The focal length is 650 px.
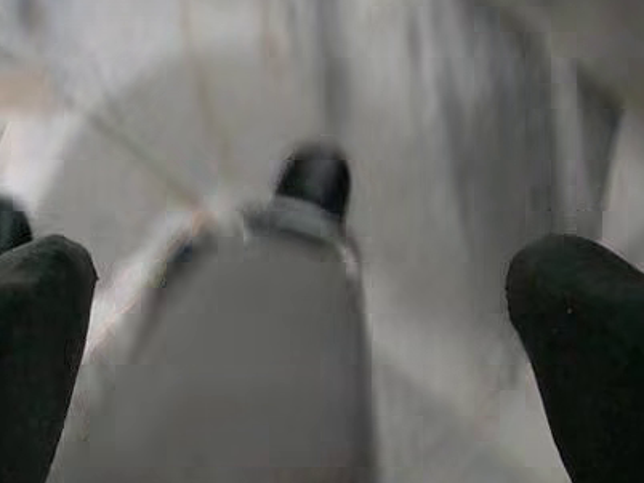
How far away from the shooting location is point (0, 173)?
0.603 meters

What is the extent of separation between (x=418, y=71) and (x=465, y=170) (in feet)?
0.334

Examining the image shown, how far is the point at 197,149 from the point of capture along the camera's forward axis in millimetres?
604

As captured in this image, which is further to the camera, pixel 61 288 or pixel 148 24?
pixel 148 24

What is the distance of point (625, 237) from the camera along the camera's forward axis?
0.625m

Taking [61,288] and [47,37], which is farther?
[47,37]

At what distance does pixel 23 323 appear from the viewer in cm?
7.1

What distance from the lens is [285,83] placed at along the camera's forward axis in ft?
1.971

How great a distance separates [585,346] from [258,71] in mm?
551

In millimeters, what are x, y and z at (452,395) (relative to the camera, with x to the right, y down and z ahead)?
(123, 148, 632)

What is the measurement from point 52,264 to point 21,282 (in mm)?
11

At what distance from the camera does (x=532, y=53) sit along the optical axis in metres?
0.607

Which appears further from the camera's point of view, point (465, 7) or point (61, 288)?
point (465, 7)

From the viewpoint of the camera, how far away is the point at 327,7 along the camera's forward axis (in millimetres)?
595

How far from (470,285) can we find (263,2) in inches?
12.92

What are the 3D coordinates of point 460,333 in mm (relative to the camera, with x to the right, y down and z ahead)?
(130, 87, 627)

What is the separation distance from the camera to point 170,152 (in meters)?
0.604

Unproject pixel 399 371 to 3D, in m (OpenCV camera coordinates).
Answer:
(0.073, 0.125, 0.630)

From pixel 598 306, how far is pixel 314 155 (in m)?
0.533

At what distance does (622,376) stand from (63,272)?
7.2 cm

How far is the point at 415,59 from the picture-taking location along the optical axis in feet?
1.981
